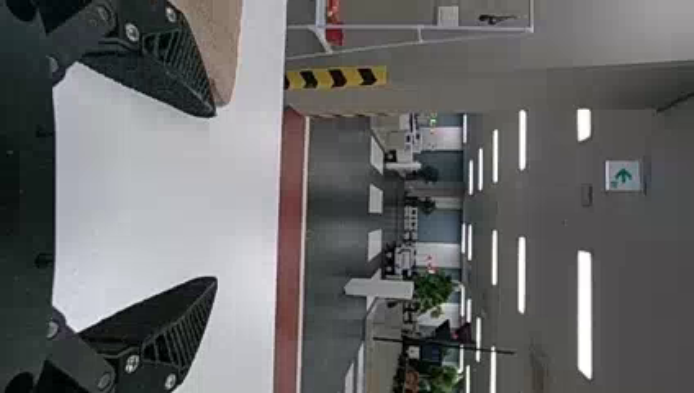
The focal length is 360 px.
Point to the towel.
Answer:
(215, 41)

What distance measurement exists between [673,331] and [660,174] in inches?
41.79

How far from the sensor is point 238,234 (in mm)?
480

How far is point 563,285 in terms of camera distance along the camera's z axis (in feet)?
13.78

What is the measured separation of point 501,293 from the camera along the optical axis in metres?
7.31

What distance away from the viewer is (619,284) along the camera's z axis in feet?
9.76

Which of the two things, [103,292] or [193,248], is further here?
[193,248]

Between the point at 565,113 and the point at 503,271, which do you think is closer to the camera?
the point at 565,113

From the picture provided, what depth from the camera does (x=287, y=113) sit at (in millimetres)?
2801

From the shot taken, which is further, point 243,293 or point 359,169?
point 359,169

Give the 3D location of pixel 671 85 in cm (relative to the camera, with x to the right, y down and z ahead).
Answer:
(189.2, -64.6, 208.9)

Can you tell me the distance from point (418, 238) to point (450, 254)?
1388 mm

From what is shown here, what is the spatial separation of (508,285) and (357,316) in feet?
10.52

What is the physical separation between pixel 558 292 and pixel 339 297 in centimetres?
271.9

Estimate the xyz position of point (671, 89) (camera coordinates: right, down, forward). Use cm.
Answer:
(193.9, -64.2, 214.0)

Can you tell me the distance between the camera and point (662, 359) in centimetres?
243.3

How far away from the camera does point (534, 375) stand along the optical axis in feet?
16.55

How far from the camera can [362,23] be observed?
7.210 feet
